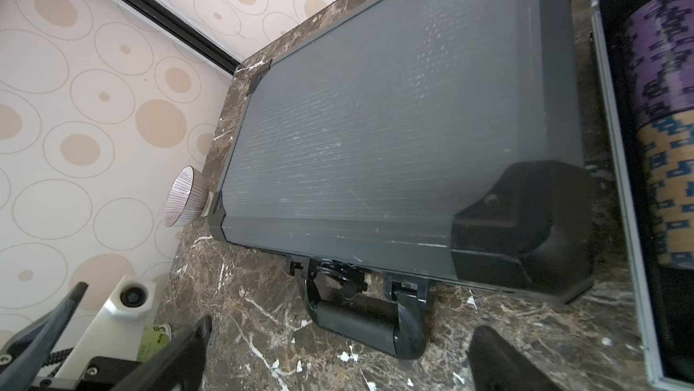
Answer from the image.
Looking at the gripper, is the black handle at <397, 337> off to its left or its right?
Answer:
right
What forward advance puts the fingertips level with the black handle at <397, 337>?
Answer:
8 cm
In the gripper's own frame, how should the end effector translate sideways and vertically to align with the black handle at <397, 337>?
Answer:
right 5 cm / down 11 cm
